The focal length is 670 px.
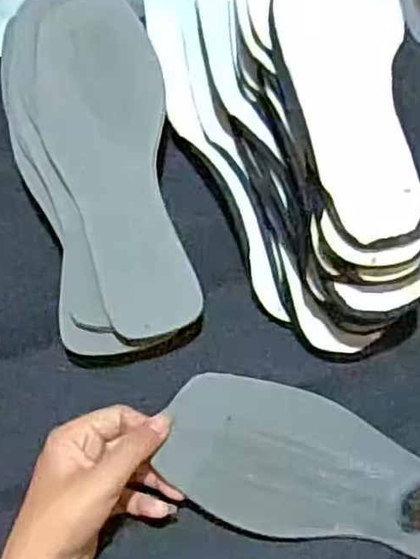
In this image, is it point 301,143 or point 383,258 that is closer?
point 383,258

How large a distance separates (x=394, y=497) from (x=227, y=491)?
0.099 meters

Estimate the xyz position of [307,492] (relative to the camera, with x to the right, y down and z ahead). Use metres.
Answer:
(0.057, 0.125, 0.382)

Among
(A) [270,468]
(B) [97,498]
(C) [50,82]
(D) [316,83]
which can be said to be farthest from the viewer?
(C) [50,82]

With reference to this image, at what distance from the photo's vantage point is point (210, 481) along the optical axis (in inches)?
15.17

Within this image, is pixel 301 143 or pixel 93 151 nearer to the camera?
pixel 301 143

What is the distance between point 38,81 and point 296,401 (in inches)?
10.85

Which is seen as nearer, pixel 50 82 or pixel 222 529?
pixel 222 529

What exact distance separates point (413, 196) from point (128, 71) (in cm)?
21.3

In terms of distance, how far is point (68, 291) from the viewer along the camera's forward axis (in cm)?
43.0

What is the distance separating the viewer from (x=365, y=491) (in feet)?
1.251

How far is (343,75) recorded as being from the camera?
1.414 feet

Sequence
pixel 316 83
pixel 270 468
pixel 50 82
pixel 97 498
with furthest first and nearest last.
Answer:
1. pixel 50 82
2. pixel 316 83
3. pixel 270 468
4. pixel 97 498

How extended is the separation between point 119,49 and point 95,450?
268 mm

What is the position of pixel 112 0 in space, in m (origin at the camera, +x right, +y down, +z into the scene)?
(-0.065, -0.187, 0.478)

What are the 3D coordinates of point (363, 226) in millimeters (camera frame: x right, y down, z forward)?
(87, -30, 378)

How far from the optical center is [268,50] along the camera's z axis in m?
0.440

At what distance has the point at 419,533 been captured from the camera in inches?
14.59

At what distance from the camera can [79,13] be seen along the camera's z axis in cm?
47.5

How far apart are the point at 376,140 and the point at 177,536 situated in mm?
265

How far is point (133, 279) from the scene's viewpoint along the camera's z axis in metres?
0.424

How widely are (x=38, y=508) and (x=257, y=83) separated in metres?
0.297

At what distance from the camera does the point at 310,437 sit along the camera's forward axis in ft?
1.293
